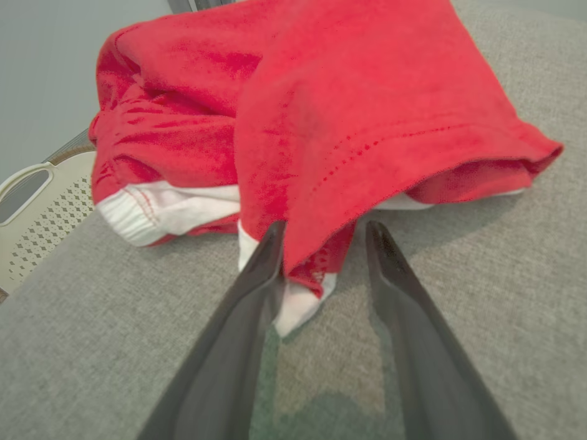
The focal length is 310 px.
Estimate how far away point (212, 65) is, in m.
0.129
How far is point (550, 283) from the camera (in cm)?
10.2
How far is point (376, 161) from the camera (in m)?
0.077
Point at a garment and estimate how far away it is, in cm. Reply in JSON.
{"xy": [300, 111], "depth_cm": 9.6}
